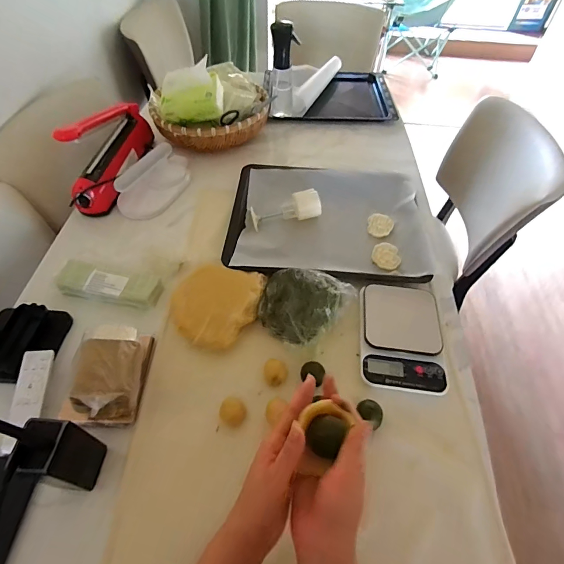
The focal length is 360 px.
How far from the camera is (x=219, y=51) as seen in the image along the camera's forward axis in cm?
164.5

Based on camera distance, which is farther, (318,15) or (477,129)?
(318,15)

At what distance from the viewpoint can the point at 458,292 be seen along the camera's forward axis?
1083 millimetres

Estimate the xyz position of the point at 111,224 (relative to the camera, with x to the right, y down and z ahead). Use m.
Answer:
(-0.374, -0.131, 0.783)

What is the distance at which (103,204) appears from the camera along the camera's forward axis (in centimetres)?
76.5

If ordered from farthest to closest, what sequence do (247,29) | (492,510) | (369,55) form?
(247,29), (369,55), (492,510)

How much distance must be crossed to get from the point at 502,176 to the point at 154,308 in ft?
2.958

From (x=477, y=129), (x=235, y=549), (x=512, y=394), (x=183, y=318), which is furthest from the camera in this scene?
(x=512, y=394)

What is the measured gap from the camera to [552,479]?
45.15 inches

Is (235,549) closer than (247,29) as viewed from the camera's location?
Yes

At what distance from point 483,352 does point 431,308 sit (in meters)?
0.944

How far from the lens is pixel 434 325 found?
59.5cm

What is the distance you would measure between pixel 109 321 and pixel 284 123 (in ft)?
2.413

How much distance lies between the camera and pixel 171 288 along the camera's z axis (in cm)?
65.2

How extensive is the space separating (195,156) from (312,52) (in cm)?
95.5

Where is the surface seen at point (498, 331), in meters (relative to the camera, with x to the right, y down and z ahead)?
(0.855, 0.185, 1.469)

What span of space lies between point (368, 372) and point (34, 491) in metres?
0.474

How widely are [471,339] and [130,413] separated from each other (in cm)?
128.9

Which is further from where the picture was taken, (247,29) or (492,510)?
(247,29)

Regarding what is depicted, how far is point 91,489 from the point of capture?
497 mm

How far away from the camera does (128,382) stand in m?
0.490

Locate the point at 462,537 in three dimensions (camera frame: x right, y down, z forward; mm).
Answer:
(220, 307, 478)

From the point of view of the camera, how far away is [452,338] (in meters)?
0.621
